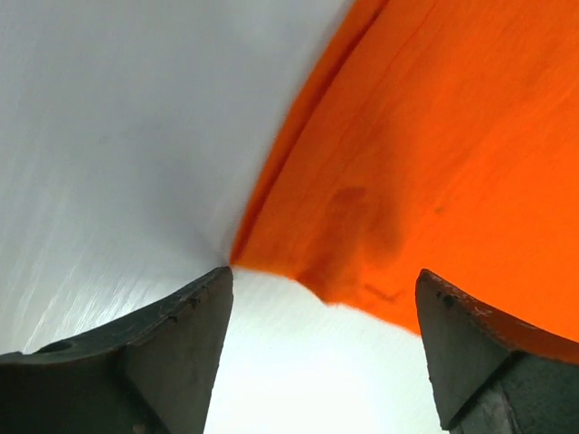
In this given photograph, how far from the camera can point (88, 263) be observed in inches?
5.68

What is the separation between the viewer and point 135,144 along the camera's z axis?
0.13 meters

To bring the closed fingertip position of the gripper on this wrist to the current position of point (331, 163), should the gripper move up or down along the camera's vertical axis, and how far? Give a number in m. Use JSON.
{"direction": "up", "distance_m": 0.037}

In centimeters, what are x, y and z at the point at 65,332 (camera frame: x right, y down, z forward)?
(-8.7, 4.4, 15.7)

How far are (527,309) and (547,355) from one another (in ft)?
0.56

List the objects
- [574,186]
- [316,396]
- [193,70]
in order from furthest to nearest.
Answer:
[316,396] > [574,186] > [193,70]

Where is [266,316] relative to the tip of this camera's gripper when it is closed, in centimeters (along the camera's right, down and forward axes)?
(-1.9, 2.7, 2.6)

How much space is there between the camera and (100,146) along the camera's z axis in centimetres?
12.4

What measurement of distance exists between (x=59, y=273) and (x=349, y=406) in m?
0.17

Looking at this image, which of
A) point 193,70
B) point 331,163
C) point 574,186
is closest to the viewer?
point 193,70

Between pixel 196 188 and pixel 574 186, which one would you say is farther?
pixel 574 186

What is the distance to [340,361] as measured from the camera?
20.2 cm

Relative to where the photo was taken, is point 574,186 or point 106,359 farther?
point 574,186

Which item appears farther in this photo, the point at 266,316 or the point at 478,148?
the point at 266,316

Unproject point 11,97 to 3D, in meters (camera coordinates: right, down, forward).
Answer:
(-0.077, -0.033, 0.114)

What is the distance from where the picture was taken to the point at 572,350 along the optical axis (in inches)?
2.63

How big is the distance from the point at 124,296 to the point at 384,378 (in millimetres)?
147

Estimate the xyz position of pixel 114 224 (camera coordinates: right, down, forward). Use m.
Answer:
(-0.060, 0.002, 0.138)

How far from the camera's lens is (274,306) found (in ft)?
0.57

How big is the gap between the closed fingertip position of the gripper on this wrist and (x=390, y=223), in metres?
0.04

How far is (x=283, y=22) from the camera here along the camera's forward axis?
11.6cm

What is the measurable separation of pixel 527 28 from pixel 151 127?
132mm

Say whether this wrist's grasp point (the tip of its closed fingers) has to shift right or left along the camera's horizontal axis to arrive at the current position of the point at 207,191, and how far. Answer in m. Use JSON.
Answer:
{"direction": "left", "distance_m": 0.038}

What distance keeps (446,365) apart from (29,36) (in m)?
0.14

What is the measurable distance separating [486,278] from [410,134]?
0.09 meters

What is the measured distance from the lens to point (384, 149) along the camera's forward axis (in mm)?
141

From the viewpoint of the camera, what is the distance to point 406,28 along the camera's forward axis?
122 millimetres
